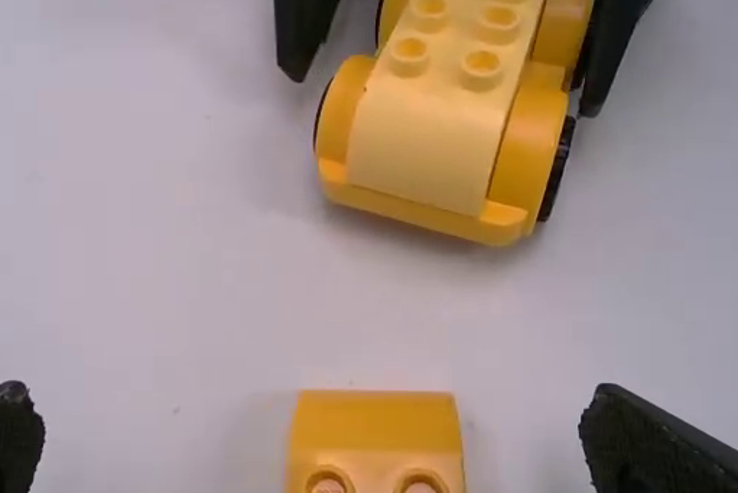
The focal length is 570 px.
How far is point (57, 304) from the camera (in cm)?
15.4
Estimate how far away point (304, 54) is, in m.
0.17
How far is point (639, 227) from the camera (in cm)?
14.3
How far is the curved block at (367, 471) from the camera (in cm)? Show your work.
True size ~ 3.2 cm
Endpoints: (285, 471), (464, 471)
Size in pixels = 464 - 285 = 179 px
Depth = focal length * true size / size in pixels = 570 * 3.2 / 179 = 10.2 cm
